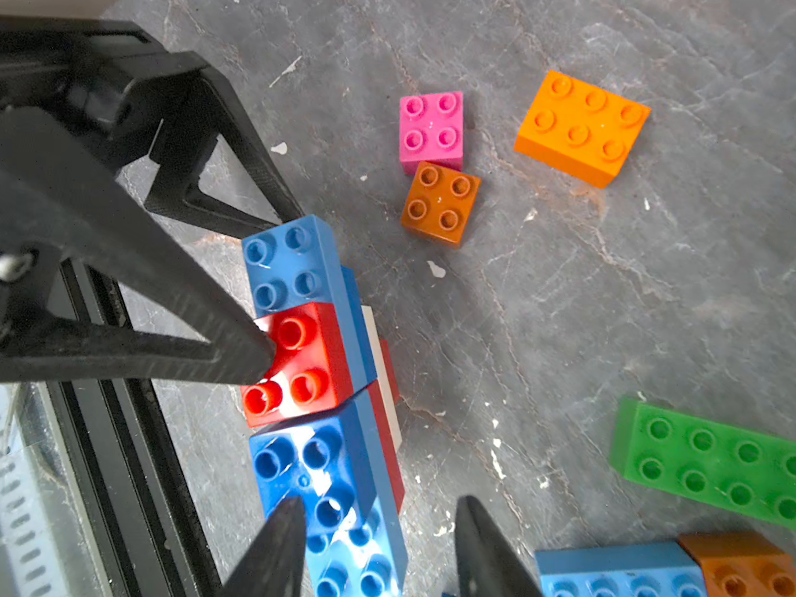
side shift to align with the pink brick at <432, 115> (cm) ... right: 2.6
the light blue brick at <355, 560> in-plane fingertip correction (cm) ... left: 0.8, down: 4.4
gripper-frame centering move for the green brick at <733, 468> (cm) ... right: 14.5, down: 4.2
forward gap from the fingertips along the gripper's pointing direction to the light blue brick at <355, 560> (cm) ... 1.7
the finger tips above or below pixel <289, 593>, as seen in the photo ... above
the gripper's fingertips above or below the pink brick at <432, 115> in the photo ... below
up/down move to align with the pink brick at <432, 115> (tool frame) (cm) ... up: 7.5
